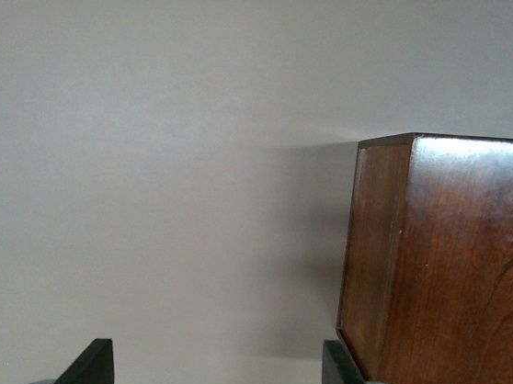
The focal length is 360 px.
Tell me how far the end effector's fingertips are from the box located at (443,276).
14.1 inches
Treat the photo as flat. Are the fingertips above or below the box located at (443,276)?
below
